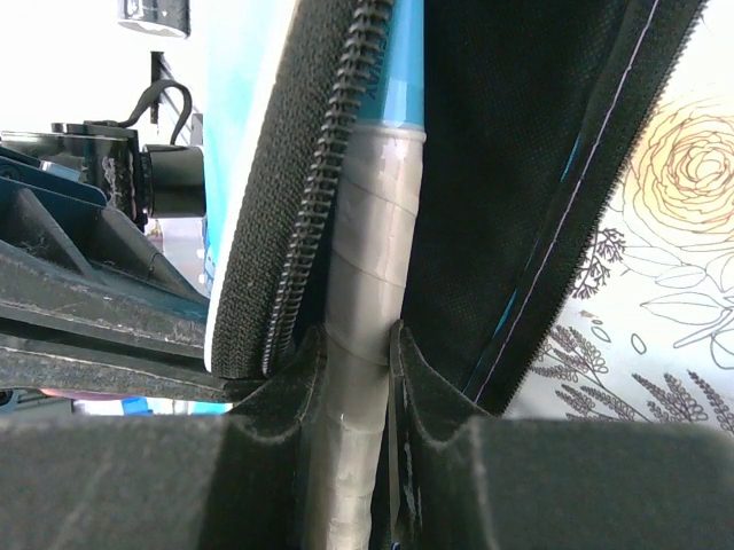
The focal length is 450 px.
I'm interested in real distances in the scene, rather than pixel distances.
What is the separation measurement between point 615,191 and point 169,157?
34.2cm

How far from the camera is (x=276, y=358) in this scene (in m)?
0.086

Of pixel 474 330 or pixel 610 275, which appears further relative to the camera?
pixel 474 330

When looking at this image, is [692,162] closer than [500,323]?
Yes

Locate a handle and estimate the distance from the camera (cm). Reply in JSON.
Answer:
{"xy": [371, 218], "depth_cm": 11.3}

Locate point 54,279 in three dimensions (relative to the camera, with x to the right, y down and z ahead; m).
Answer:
(-0.057, 0.000, 0.082)

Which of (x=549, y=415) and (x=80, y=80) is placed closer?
(x=549, y=415)

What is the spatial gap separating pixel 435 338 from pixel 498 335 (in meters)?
0.022

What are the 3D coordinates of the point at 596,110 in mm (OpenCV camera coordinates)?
(59, -43, 114)

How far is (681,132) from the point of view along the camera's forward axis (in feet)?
0.349

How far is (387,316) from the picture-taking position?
12.2cm

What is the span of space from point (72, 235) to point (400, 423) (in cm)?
11.2

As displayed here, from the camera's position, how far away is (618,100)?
0.112 metres

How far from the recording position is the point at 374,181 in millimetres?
111

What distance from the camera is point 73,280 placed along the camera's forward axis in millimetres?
83

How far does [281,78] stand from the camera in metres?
0.061

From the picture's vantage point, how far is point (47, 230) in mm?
105

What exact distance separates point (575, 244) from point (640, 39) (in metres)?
0.053
